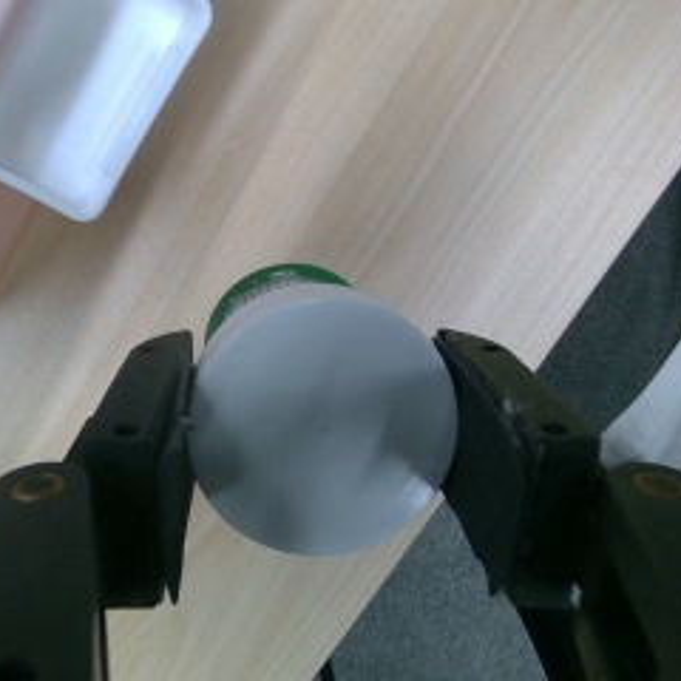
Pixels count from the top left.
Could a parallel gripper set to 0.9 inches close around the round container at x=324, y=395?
no
